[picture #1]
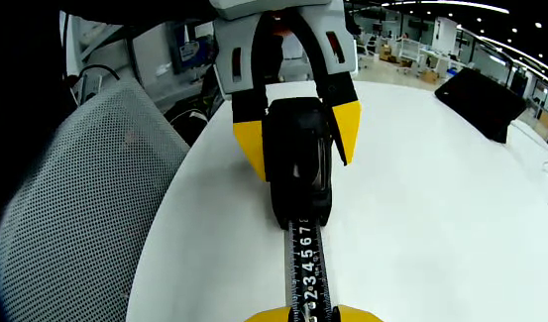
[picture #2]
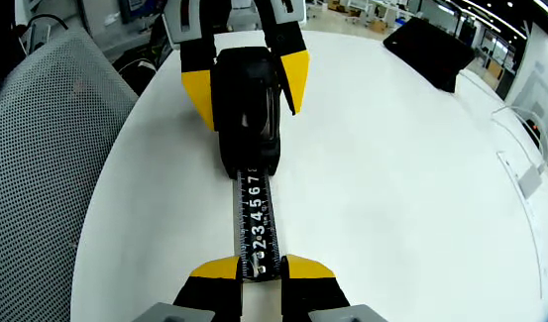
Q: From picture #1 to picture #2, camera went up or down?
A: down
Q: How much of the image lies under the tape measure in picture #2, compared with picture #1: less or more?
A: more
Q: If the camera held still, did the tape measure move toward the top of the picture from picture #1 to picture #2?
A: yes
